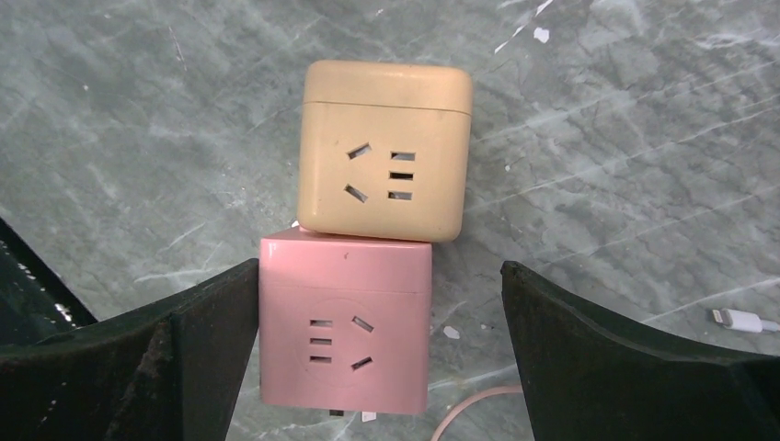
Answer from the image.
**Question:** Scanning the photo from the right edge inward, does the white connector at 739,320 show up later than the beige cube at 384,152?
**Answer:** no

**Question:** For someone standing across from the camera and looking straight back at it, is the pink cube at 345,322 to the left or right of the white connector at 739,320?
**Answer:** right

